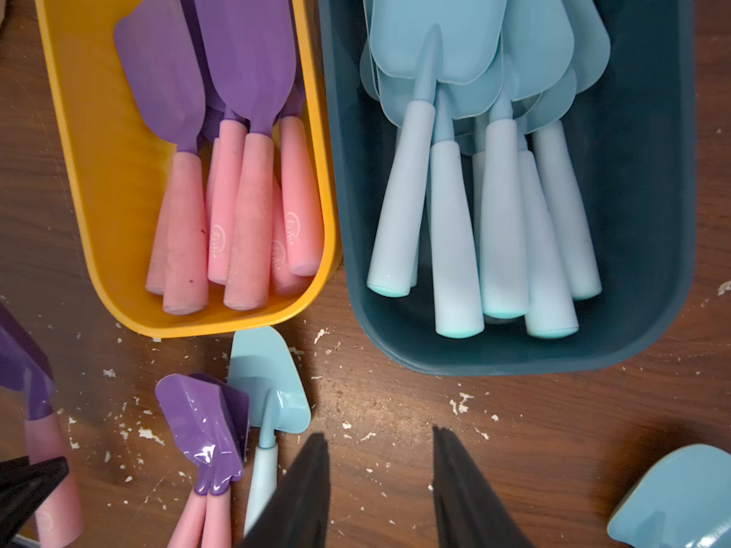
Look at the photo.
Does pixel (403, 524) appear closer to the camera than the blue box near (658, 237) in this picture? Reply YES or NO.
NO

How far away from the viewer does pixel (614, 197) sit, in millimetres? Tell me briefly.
Pixel (614, 197) appears at a camera distance of 188 mm.

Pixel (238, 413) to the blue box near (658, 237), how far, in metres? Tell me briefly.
As the crow flies, pixel (238, 413) to the blue box near (658, 237) is 0.292 m.

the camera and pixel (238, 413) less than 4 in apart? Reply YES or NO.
NO

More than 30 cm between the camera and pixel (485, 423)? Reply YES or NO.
NO

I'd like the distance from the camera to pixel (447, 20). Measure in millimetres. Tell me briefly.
From where the picture was taken, pixel (447, 20) is about 182 mm away.

